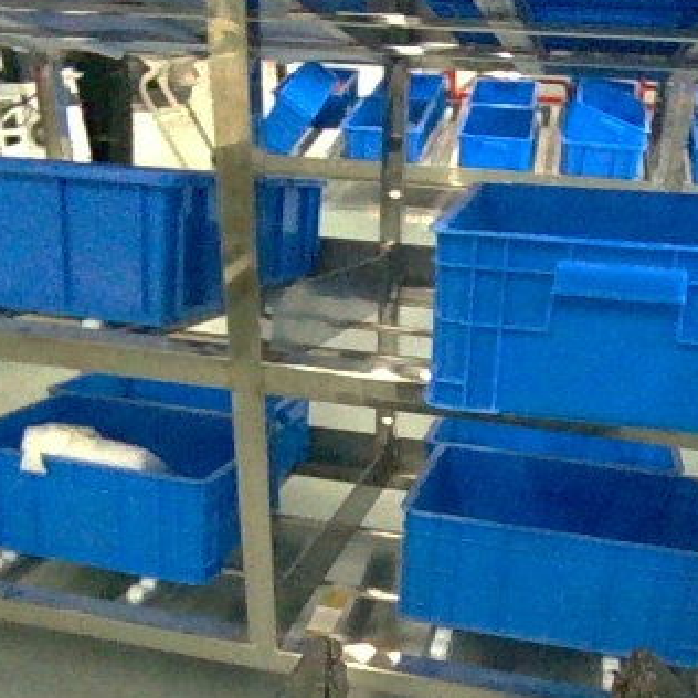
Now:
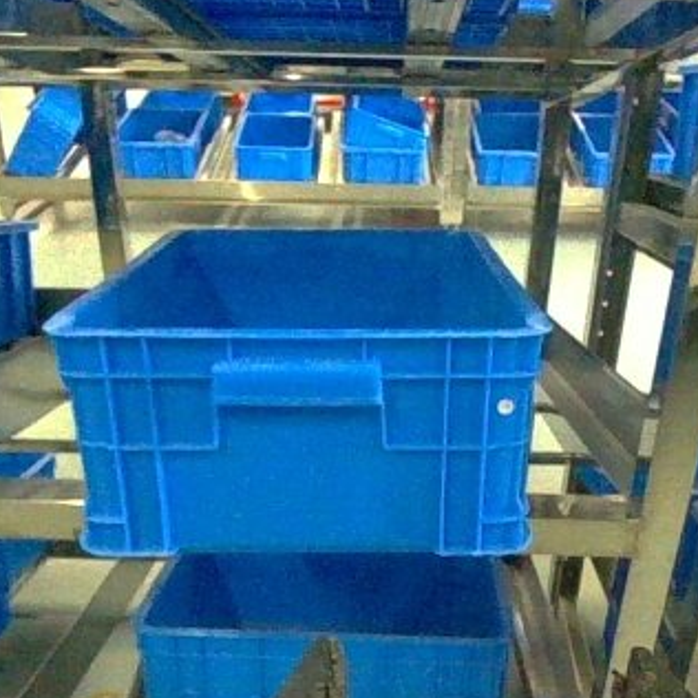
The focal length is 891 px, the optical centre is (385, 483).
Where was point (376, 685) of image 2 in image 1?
[602, 583]
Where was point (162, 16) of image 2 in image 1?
[514, 2]
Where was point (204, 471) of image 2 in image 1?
[533, 348]
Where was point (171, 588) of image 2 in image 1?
[426, 489]
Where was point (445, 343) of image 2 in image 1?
out of view
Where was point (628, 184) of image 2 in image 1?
out of view
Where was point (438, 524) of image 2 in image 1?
out of view
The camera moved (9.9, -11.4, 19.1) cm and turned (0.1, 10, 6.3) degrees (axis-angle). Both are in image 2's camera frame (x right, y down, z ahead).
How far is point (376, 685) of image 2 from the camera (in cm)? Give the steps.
In image 1: (602, 583)
Lens distortion: small
Corrected for the turn = (602, 583) rotated by (-0.1, -10, -6.3) degrees = (452, 566)
Parallax in y = 566 − 685 = -119 px
Pixels from centre = 566 − 483 = 83 px
Depth = (focal length × move down − pixels from centre × move ahead) / parallax = (891 × (-11.4) − 83 × 19.1) / (-119) = (-10157.4 − 1585.3) / (-119) = -11742.7 / (-119) = 98.7 cm
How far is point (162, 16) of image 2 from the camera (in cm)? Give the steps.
In image 1: (514, 2)
Lens distortion: small
Corrected for the turn = (514, 2) rotated by (-0.1, -10, -6.3) degrees = (305, 4)
Parallax in x = 305 − 162 = 143 px
Pixels from centre = 305 − 385 = -80 px
Depth = (focal length × move right − pixels from centre × move ahead) / parallax = (891 × 9.9 − (-80) × 19.1) / 143 = (8820.9 − (-1528)) / 143 = 10348.9 / 143 = 72.4 cm
